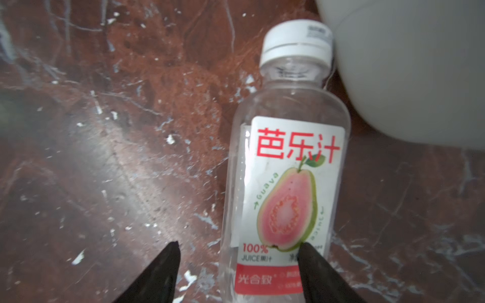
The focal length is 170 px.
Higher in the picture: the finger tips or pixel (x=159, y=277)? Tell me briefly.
In the picture, the finger tips appear higher than pixel (x=159, y=277).
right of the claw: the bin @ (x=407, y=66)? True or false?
True
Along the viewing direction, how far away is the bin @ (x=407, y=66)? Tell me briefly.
Relative to the camera, the bin @ (x=407, y=66) sits at a depth of 7.5 cm.
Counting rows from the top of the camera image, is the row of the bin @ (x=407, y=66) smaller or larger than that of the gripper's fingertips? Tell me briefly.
The row number is smaller for the bin @ (x=407, y=66).
